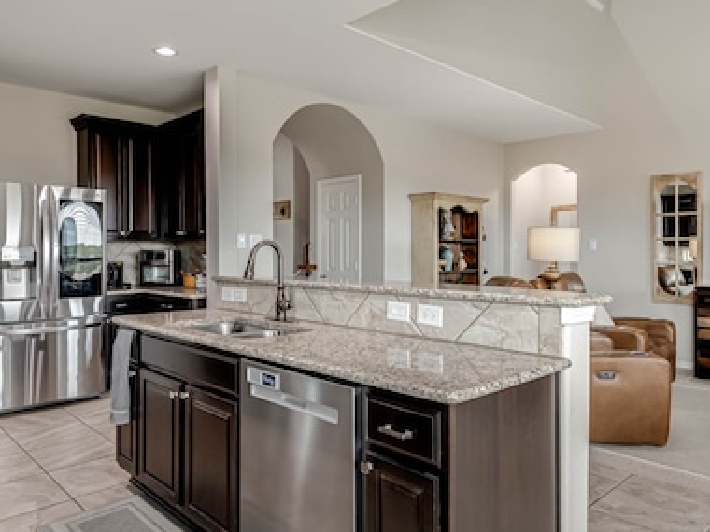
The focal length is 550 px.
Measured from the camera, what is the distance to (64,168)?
15.9ft

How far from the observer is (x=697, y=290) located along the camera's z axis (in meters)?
5.38

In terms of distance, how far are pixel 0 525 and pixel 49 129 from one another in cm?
346

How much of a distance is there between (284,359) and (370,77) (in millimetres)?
3053

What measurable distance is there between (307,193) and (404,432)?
654 cm

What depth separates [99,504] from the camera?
105 inches

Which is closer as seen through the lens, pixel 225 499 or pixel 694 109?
pixel 225 499

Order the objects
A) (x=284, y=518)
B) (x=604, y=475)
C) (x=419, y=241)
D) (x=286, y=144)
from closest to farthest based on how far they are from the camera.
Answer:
1. (x=284, y=518)
2. (x=604, y=475)
3. (x=419, y=241)
4. (x=286, y=144)

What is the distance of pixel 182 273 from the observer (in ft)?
18.2

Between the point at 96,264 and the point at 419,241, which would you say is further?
the point at 419,241

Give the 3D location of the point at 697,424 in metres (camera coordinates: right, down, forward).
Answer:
(2.43, 1.12, 3.98)

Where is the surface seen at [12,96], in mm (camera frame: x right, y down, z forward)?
(-2892, -1437, 4517)

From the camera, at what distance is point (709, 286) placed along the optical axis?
17.8ft

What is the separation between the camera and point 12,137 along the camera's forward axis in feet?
14.9

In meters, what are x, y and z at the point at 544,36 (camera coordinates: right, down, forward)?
(1.68, -2.05, 4.85)

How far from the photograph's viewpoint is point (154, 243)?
5508 millimetres

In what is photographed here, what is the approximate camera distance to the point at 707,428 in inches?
153

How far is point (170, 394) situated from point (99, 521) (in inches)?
27.9

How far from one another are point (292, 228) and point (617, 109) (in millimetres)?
4255

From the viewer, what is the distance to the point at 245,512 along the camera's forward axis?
79.0 inches

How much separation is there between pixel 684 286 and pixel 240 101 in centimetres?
480

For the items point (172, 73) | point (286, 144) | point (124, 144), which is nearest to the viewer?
point (172, 73)

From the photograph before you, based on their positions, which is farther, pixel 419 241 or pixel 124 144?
pixel 419 241
